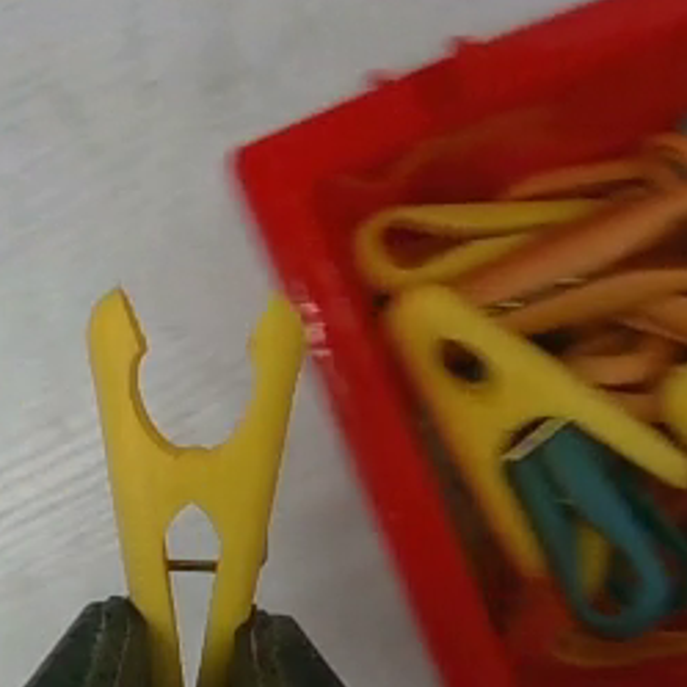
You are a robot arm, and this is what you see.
**Question:** Would taping a card over the right half of the image leave the yellow clip at (161, 475) mostly uncovered?
**Answer:** yes

**Question:** Suppose I rotate this shot 90° counterclockwise to make it portrait. Will the yellow clip at (161, 475) sit higher or lower in the frame than the blue clip at (566, 475)?
**Answer:** lower

